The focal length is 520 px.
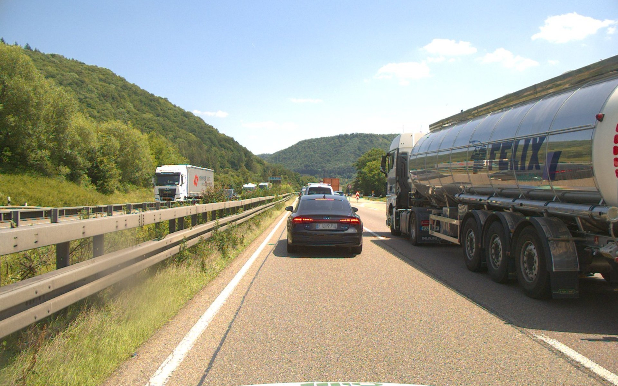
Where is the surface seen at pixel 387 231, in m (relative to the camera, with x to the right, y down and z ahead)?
(2.88, 1.57, 20.49)

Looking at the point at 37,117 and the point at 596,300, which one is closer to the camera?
the point at 596,300

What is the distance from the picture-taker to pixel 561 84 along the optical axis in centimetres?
845

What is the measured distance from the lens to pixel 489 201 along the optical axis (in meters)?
10.0

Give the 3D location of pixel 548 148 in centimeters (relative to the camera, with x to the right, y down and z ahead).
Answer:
(343, -58, 758)

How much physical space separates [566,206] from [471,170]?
153 inches

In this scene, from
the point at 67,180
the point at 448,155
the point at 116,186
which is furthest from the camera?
the point at 116,186

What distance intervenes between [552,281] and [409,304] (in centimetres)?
201

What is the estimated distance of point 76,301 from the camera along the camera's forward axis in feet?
15.8

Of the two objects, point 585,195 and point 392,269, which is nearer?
point 585,195

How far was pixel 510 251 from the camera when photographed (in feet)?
28.5

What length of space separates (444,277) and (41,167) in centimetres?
4995

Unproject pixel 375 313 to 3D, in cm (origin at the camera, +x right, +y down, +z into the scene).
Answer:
(78, 151, 666)

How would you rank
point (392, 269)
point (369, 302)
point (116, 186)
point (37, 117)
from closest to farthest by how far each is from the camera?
point (369, 302)
point (392, 269)
point (37, 117)
point (116, 186)

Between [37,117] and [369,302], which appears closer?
[369,302]

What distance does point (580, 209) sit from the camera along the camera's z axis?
666 cm

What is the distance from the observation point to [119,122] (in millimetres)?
74027

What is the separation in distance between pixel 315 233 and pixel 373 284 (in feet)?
11.0

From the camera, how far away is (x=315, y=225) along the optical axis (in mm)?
11806

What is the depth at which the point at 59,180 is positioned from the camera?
54941mm

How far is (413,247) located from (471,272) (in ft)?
14.9

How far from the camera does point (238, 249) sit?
497 inches

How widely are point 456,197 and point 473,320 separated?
23.6ft
